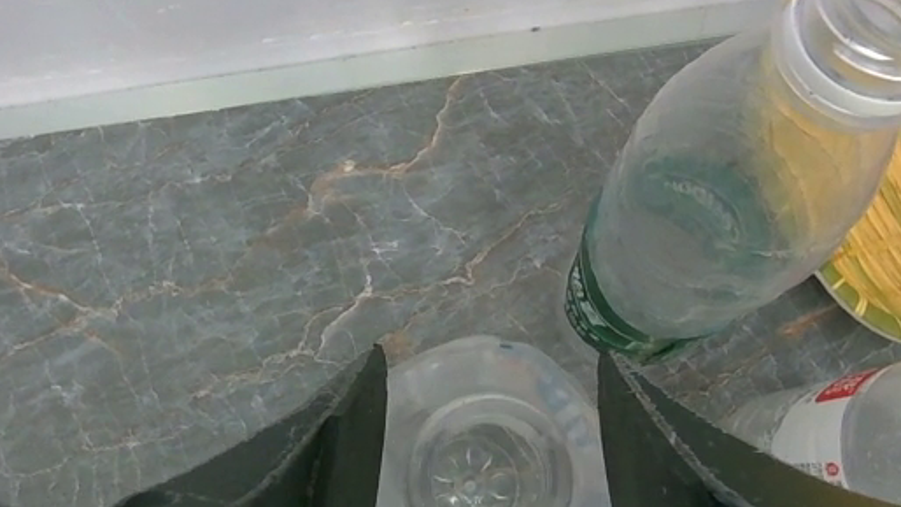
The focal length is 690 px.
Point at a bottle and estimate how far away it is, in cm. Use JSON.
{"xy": [747, 167], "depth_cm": 14.9}
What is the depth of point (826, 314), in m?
0.337
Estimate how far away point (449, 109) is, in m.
0.356
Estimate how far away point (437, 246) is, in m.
0.332
